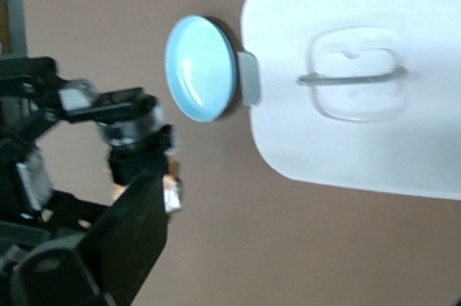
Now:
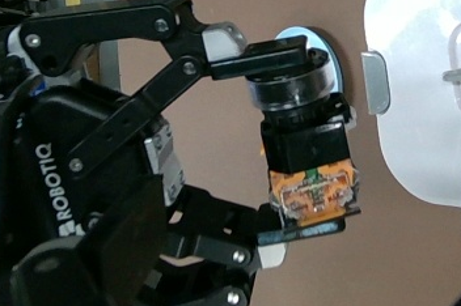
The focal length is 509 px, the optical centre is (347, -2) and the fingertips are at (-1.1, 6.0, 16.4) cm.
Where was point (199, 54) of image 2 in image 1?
[57, 106]
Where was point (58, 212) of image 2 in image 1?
out of view
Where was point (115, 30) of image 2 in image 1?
out of view
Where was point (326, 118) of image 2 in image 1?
[155, 147]
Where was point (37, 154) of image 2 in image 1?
out of view
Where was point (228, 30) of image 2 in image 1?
[82, 87]
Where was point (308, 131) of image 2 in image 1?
[139, 157]
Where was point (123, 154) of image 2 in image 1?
[1, 176]
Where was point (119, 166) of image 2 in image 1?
out of view
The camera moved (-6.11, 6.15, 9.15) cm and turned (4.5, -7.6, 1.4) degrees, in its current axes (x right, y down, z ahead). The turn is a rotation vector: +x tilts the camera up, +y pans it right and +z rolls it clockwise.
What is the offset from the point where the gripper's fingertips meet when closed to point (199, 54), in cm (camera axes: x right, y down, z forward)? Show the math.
In image 1: (57, 106)
Lens distortion: small
Corrected for the turn = (57, 106) rotated by (-4.5, 7.6, -1.4) degrees = (139, 146)
Disparity in y = 146 - 54 = 92 px
Pixels from centre = 146 - (-2) = 148 px
Depth = (focal length * move down - pixels from centre * move ahead) / disparity = (509 * 6.15 - 148 * 9.15) / 92 = (3130.35 - 1354.2) / 92 = 1776.15 / 92 = 19.3 cm
Right of the camera = (x - centre x) * depth / focal length = (199 - 347) * 19.3 / 509 = -5.6 cm
Down from the camera = (y - centre y) * depth / focal length = (54 - (-2)) * 19.3 / 509 = 2.1 cm
From the fingertips = (right, down, depth) - fingertips = (-5.6, 2.1, 19.3) - (-1.1, 6.0, 16.4) = (-4.5, -3.9, 2.9) cm
Between the fingers? no
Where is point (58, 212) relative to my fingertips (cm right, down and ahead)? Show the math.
In image 1: out of view, so can't triangulate
Depth: about 19.4 cm
Right of the camera: about -11.2 cm
Down from the camera: about 8.3 cm
From the fingertips = (right, down, depth) - fingertips = (-11.2, 8.3, 19.4) - (-1.1, 6.0, 16.4) = (-10.1, 2.3, 3.0) cm
Between the fingers? no
